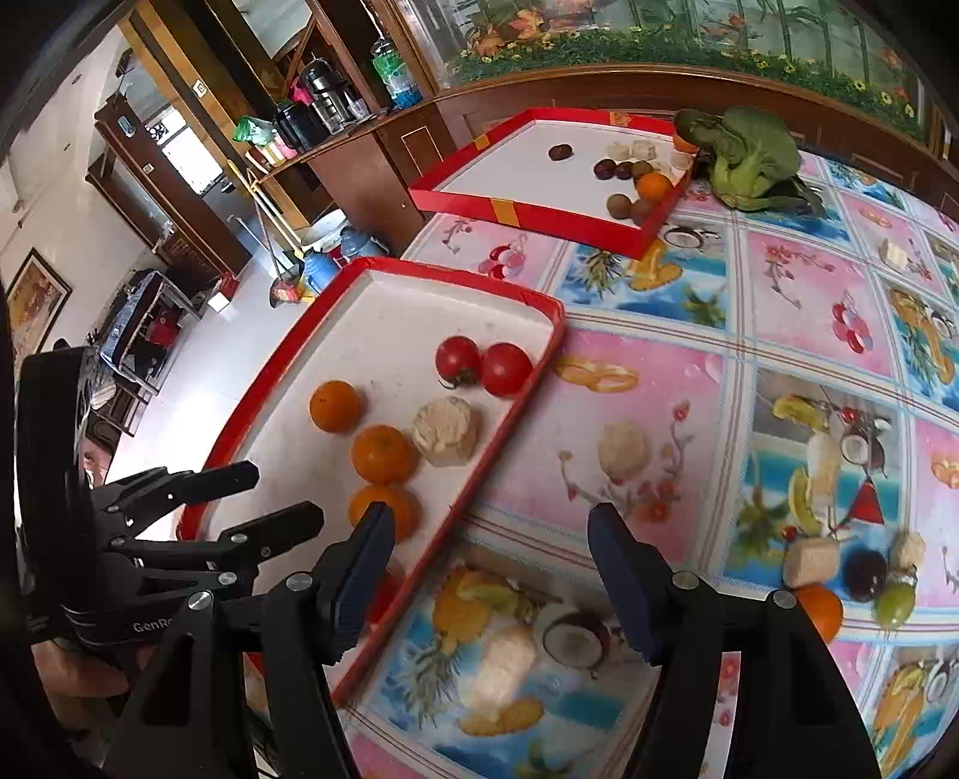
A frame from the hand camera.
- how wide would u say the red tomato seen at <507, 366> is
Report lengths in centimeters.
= 2.8
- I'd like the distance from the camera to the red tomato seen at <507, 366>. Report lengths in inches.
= 8.1
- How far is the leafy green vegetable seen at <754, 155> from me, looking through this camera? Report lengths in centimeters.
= 19.4
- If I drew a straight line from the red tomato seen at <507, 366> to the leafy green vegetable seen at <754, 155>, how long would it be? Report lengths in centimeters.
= 29.1
